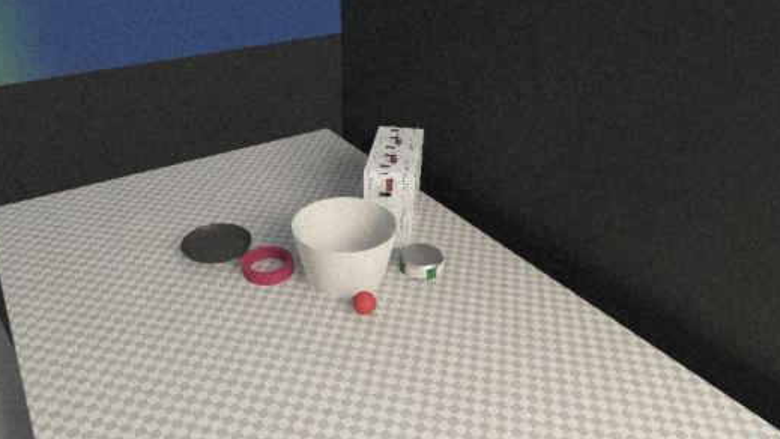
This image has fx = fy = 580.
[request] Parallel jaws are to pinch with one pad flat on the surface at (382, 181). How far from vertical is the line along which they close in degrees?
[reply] 89°
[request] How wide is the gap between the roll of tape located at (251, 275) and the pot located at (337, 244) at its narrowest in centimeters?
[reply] 2.1 cm
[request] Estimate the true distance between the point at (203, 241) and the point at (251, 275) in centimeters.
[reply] 18.4 cm
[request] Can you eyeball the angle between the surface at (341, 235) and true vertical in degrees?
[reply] 12°
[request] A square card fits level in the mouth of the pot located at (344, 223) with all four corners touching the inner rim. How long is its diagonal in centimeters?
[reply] 19.1 cm
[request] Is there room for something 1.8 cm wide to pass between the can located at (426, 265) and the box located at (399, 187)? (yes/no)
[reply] yes
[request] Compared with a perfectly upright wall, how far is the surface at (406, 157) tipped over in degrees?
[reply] 90°
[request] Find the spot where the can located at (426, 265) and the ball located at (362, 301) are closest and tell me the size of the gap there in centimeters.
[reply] 10.9 cm
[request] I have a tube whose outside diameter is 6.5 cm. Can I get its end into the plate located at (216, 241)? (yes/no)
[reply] yes
